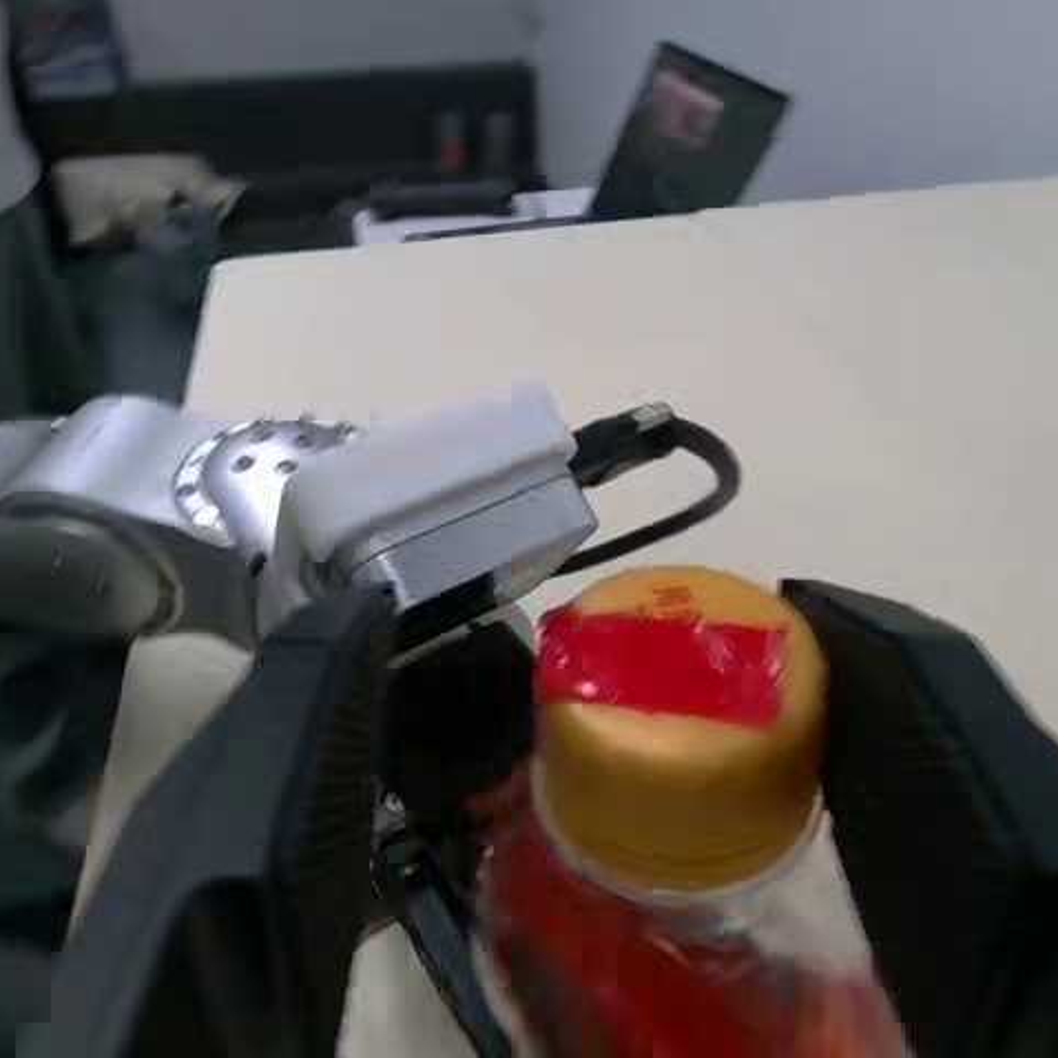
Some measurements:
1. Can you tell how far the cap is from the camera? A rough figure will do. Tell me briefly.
The camera sees the cap at a depth of 86mm.
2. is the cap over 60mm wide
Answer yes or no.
no
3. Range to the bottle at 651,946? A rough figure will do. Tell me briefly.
In this image, the depth of the bottle at 651,946 is roughly 101mm.
